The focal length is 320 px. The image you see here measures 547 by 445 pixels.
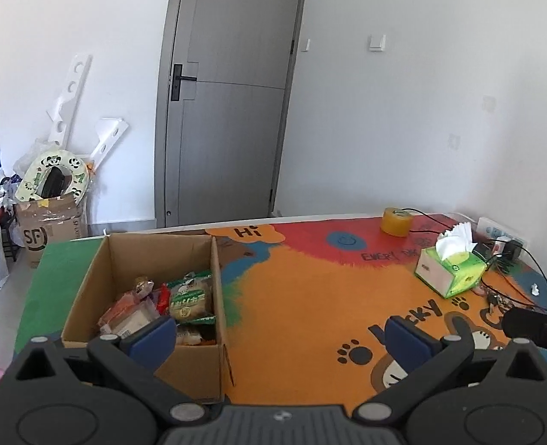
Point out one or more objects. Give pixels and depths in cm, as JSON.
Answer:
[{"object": "box", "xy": [198, 368], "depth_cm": 25.8}, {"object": "snacks", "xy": [168, 304], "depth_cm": 36.0}, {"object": "desk", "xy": [319, 294], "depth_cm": 51.5}]

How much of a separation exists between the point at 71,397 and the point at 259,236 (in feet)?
2.046

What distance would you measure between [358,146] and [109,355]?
154.0cm

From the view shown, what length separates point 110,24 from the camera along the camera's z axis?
141.8 centimetres

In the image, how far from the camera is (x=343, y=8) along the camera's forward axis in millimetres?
1453

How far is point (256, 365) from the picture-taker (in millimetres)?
363

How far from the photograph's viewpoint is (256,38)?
182.7 cm

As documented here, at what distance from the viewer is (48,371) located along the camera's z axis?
71mm

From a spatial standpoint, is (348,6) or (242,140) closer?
(348,6)

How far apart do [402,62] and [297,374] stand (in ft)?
4.245

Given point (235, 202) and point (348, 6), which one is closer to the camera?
point (348, 6)

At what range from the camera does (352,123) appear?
5.005 feet

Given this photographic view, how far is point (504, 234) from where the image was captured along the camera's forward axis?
2.552 feet

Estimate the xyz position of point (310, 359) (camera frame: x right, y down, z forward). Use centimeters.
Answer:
(4.8, 17.5, 38.3)

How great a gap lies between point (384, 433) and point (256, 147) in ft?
7.209

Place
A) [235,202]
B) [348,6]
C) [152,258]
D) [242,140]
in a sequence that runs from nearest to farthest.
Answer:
[152,258], [348,6], [242,140], [235,202]

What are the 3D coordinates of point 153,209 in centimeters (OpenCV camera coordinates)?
(-80.3, -9.2, 204.5)

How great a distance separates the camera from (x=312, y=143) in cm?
187.8
